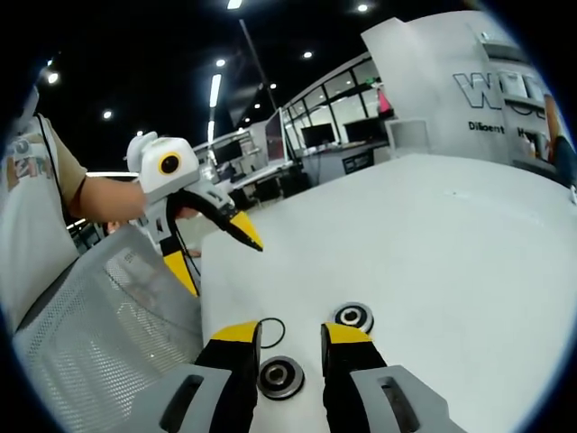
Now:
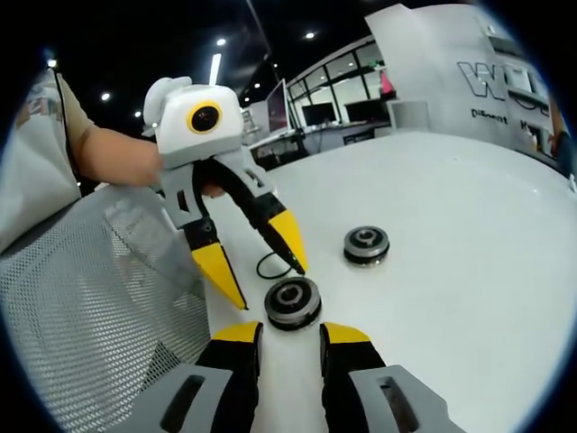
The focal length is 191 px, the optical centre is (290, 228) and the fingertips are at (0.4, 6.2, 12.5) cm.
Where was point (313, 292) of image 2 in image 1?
[296, 371]
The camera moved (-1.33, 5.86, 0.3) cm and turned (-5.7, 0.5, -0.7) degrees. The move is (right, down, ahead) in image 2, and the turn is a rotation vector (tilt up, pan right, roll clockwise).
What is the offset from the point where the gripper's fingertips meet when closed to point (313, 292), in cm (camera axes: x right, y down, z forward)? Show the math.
In image 1: (296, 371)
Lens distortion: too large to triangulate
Depth ~ 13.1 cm
Right of the camera ~ 1.6 cm
Down from the camera ~ 4.6 cm
From the fingertips = (right, down, depth) - fingertips = (1.6, 4.6, 13.1) - (0.4, 6.2, 12.5) = (1.2, -1.6, 0.6) cm
Between the fingers? maybe
